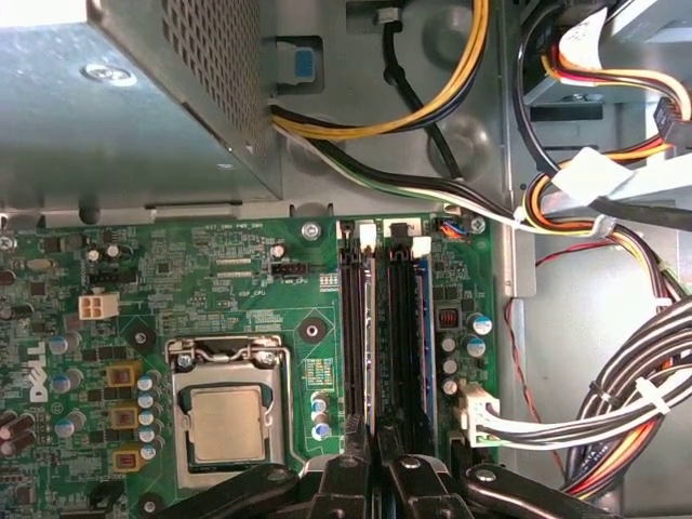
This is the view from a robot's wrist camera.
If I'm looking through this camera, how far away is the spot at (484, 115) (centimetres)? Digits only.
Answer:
19.9
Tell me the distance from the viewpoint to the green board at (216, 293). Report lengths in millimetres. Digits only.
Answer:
188
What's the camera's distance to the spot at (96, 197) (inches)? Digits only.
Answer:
6.5
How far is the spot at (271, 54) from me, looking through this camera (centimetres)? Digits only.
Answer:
17.9
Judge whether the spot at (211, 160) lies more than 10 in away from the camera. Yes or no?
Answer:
No
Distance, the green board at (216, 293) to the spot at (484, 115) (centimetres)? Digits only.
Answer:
14.7
